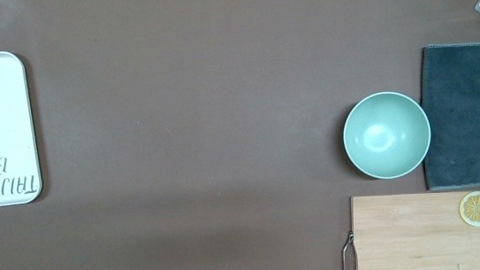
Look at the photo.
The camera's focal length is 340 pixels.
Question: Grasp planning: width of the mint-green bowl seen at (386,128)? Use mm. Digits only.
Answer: 130

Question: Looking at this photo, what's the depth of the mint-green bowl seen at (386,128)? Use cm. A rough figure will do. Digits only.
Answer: 56

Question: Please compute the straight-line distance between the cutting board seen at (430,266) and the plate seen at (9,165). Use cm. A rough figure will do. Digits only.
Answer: 74

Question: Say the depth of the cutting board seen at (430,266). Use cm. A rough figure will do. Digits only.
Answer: 57

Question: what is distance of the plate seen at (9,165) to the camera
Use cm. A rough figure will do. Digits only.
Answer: 60

